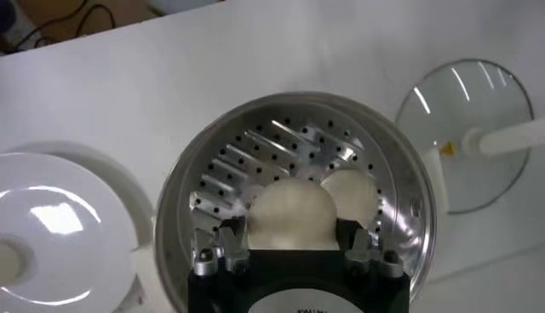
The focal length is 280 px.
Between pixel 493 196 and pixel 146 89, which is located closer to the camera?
pixel 146 89

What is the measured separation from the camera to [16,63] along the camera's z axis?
42.5 cm

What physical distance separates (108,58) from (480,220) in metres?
0.744

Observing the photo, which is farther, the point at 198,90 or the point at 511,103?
the point at 511,103

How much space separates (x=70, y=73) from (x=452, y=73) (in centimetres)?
65.4

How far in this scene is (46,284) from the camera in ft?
1.550

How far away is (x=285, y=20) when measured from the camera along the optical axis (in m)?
0.465

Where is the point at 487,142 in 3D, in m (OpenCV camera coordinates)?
(0.354, -0.026, 0.462)

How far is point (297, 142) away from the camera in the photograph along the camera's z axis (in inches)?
13.45

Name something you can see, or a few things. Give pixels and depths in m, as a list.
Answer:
- held bun (289, 211): 0.216 m

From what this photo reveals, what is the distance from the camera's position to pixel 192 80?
1.509ft

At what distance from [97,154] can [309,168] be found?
1.161 ft

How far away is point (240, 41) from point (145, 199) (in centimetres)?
31.2

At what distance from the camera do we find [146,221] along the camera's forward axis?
1.578ft

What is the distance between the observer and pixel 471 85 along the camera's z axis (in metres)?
0.515

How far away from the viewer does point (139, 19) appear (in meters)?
0.995

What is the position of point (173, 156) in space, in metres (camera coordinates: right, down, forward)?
(-0.174, -0.001, 0.472)

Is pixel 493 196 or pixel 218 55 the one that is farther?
pixel 493 196
